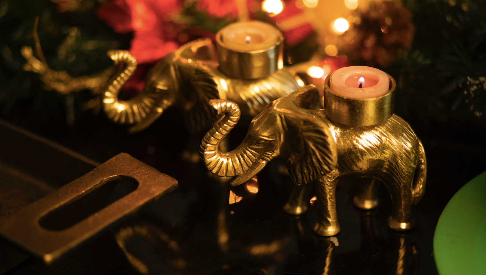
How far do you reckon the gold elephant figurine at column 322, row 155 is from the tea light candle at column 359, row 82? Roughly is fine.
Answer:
2 inches
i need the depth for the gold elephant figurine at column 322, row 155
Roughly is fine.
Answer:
15 inches
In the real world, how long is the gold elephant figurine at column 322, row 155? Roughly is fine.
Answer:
5 inches
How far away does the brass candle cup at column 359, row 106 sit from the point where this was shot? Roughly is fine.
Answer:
15 inches
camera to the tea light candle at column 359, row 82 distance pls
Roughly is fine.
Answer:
16 inches
